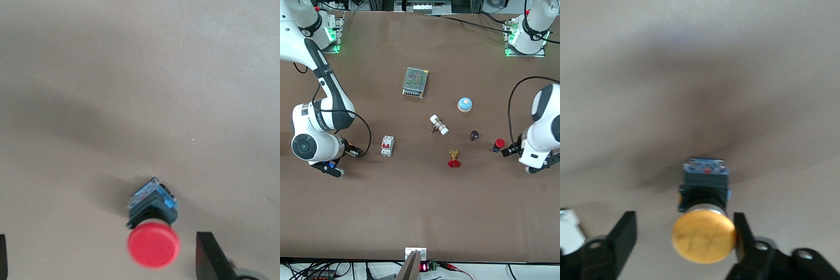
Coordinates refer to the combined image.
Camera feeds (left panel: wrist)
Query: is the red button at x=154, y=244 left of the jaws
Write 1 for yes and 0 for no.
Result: 0
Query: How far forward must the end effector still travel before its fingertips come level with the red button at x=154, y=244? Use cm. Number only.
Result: 6.8
